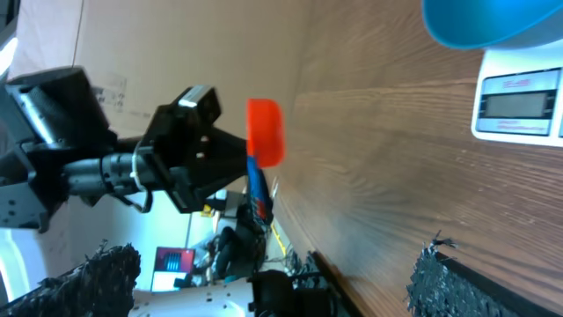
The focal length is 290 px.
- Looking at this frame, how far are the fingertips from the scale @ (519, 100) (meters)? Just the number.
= 0.29
